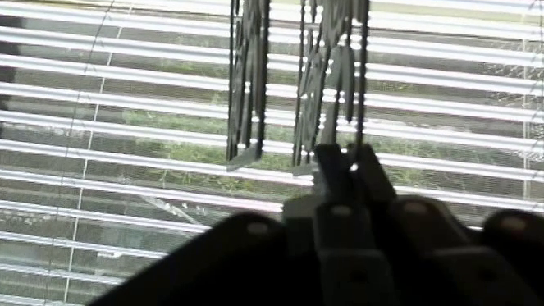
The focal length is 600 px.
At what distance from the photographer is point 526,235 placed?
0.119 metres

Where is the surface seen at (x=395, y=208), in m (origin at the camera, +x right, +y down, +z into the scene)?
(0.026, 0.012, 0.129)

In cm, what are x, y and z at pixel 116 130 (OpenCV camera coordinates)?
(-11.8, -1.7, 44.7)

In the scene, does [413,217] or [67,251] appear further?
[67,251]

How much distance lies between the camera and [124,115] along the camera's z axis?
0.448m

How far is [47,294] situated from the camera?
0.434 meters

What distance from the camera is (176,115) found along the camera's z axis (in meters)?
0.448

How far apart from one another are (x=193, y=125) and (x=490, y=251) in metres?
0.355

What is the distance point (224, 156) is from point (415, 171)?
13.9 cm

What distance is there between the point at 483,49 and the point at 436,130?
7.1 centimetres

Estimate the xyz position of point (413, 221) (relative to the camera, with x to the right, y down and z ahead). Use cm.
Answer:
(2.8, 1.4, 12.5)

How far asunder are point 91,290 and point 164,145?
4.57 inches

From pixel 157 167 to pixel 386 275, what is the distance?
0.359 meters

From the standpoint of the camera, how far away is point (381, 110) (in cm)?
45.0

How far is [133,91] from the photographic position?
1.477 ft

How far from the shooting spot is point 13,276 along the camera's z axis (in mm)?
435

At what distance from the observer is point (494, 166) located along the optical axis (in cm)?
44.6

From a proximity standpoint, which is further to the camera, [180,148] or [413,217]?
[180,148]

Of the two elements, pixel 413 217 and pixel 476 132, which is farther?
pixel 476 132

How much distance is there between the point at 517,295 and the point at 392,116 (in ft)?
1.181

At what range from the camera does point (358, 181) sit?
14.3 cm
